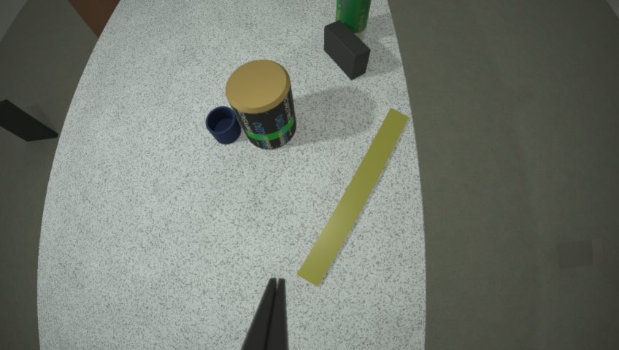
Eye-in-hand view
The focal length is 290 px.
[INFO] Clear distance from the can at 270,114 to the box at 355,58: 107 millimetres
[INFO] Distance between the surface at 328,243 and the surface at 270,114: 172 millimetres
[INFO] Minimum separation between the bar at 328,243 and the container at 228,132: 169 millimetres
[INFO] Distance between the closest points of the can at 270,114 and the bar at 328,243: 99 millimetres
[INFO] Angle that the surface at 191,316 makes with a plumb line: 90 deg
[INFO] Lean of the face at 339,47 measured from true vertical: 0 deg
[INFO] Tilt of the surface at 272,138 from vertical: 0 deg
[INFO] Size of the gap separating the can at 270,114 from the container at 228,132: 6 millimetres
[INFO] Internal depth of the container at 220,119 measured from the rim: 30 millimetres
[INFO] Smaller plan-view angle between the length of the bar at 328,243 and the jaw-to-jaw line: 61 deg
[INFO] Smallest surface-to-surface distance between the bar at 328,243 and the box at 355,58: 73 millimetres
